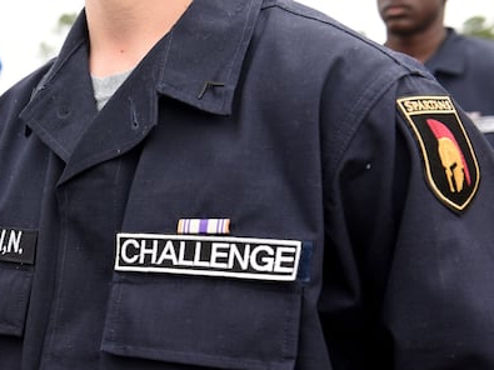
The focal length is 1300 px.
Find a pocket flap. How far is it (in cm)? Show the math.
Location: (204, 323)
Endpoints: (109, 315), (297, 330)
Apparent span = √((297 - 109)² + (330 - 315)²) = 189 px
Physical span ≈ 14.5 cm
Depth = focal length × physical span / apparent span = 1300 × 14.5 / 189 = 99.7 cm
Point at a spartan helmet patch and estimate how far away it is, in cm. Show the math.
Location: (443, 149)
Endpoints: (422, 96), (467, 206)
Apparent span = √((467 - 422)² + (206 - 96)²) = 119 px
Physical span ≈ 9.1 cm
Depth = focal length × physical span / apparent span = 1300 × 9.1 / 119 = 99.4 cm
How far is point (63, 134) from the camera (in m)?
1.072
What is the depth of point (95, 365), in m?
1.027
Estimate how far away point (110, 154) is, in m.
1.037
